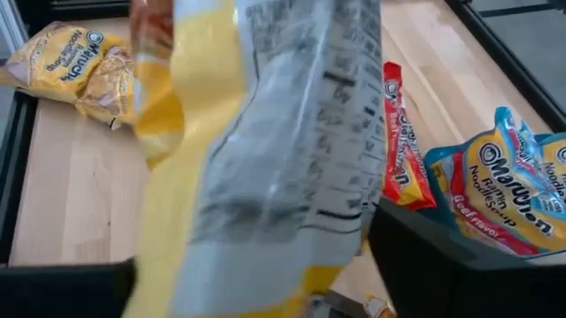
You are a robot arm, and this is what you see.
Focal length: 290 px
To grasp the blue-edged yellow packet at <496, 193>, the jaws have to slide right.
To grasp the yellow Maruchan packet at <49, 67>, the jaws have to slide left.
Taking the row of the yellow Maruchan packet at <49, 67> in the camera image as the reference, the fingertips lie below it.
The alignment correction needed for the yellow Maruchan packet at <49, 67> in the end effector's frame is 12.0 inches left and 1.5 inches up.
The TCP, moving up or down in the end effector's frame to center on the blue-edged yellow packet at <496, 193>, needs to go 2.4 inches down.
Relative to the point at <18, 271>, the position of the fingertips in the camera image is higher.
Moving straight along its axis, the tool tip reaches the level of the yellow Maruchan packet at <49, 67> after 11.1 inches.
